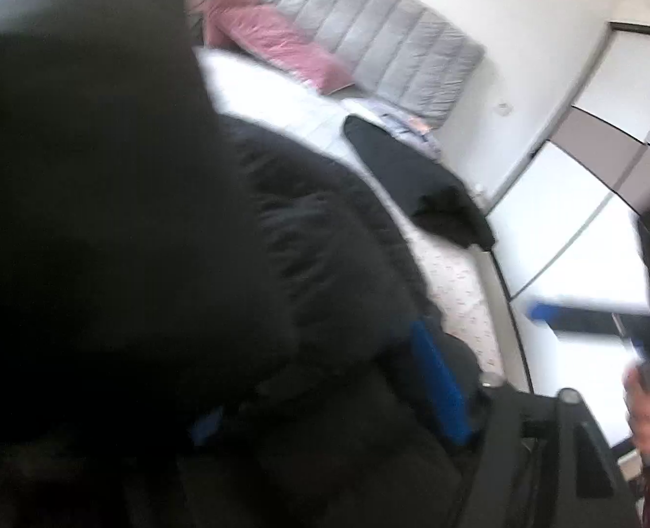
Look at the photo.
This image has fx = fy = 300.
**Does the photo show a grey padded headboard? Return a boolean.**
true

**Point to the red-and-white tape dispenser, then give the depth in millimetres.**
not in this picture

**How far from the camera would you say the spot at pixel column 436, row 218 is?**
607 millimeters

